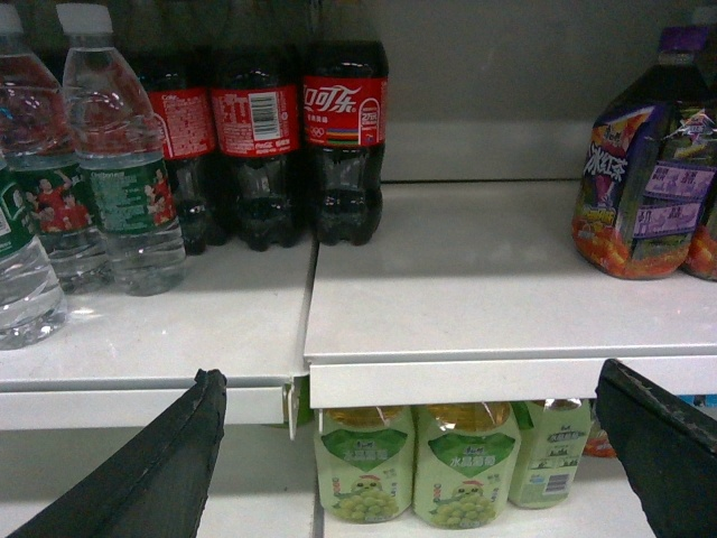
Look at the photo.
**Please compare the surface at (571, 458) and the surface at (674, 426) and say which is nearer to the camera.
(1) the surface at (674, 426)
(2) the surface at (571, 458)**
(1) the surface at (674, 426)

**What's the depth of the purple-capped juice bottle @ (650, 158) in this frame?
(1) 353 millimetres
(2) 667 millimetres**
(1) 353 millimetres

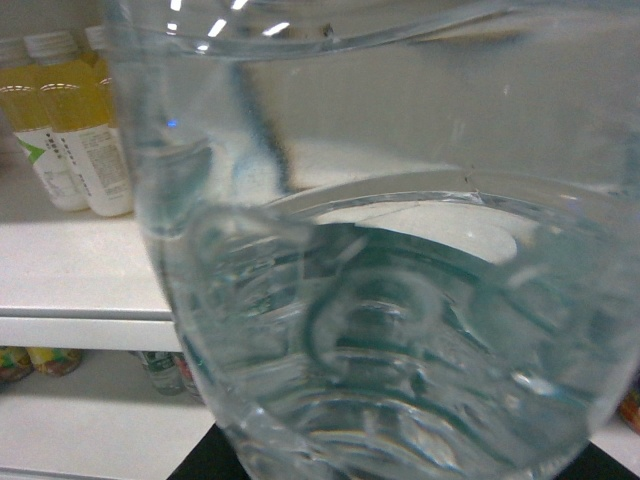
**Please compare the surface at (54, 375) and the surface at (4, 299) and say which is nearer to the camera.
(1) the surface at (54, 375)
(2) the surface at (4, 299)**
(2) the surface at (4, 299)

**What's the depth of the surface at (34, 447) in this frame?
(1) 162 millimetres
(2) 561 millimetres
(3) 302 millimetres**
(2) 561 millimetres

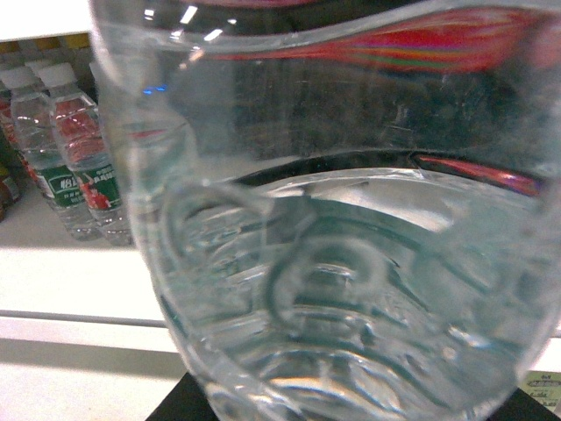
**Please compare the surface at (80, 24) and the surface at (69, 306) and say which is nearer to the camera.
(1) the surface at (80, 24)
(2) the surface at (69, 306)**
(1) the surface at (80, 24)

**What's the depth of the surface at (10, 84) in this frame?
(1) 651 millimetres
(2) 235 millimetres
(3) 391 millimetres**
(3) 391 millimetres

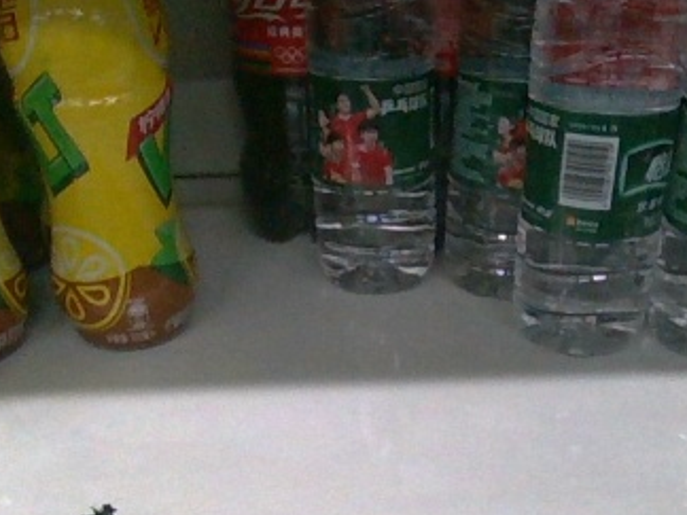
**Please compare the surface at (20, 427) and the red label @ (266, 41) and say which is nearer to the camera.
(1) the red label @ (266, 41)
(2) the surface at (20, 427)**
(2) the surface at (20, 427)

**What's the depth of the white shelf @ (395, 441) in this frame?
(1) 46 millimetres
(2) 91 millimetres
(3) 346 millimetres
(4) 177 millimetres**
(3) 346 millimetres

